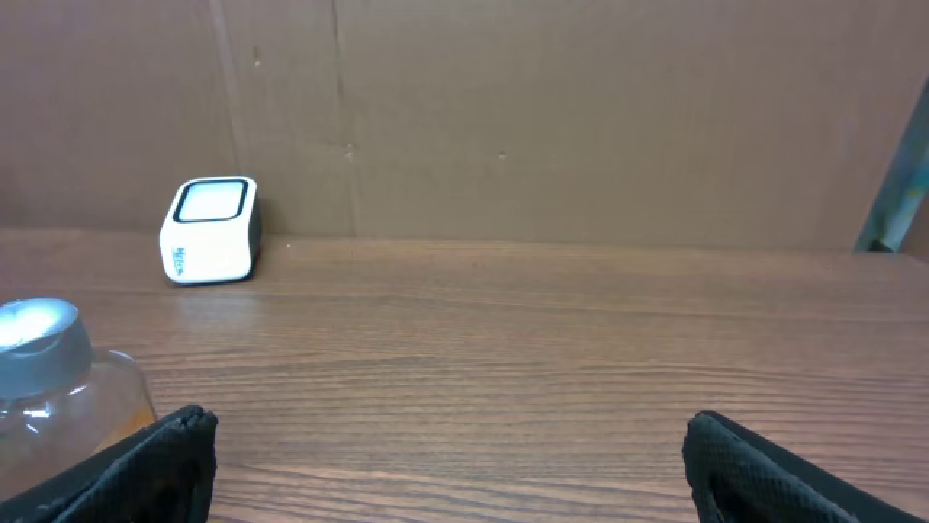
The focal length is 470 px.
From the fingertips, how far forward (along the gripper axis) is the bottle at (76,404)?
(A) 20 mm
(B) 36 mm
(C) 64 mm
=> (C) 64 mm
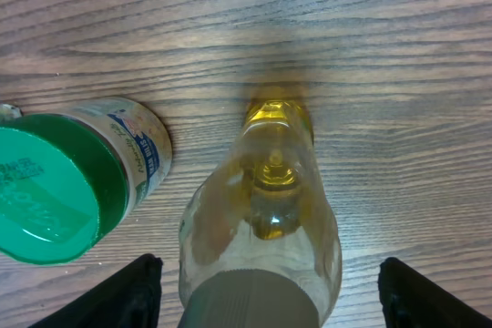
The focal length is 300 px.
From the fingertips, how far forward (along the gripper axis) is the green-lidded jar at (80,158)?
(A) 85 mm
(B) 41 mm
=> (B) 41 mm
